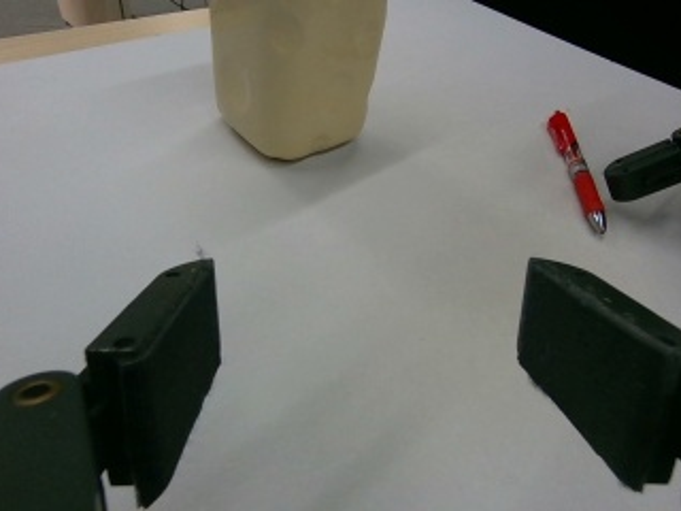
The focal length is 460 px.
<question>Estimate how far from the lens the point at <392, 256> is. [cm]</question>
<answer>25.5cm</answer>
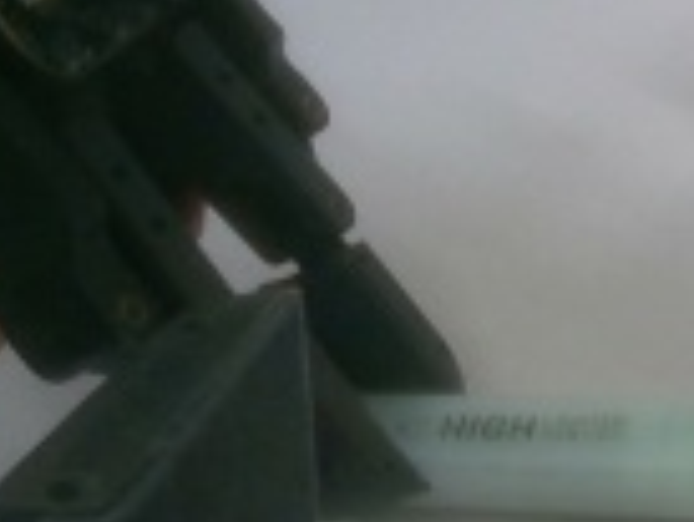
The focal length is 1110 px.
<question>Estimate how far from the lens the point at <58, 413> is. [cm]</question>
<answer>28.2cm</answer>
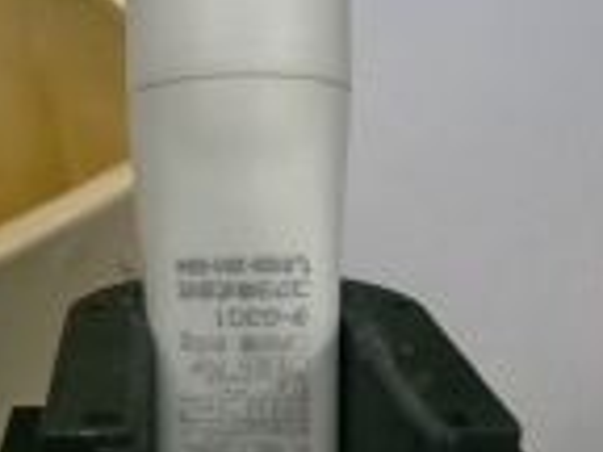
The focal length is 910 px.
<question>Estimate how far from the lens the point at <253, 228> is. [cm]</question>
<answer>8.4cm</answer>
